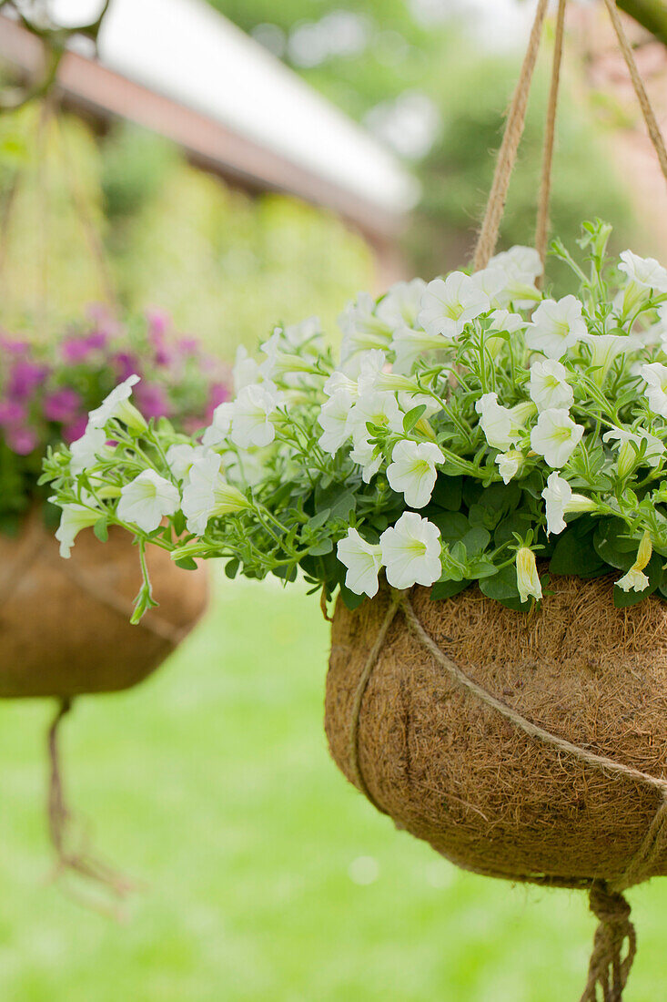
The z-distance from the camera to the jute rope seen at (67, 824) is 133.3 cm.
Measured from the camera, the closer of point (204, 374) and point (568, 318) is point (568, 318).
Looking through the camera, point (648, 812) is about 74.8 cm away.
The camera depth at point (185, 618) is 113.2 cm.
Point (185, 618) and point (204, 374) are 20.5 cm apart.
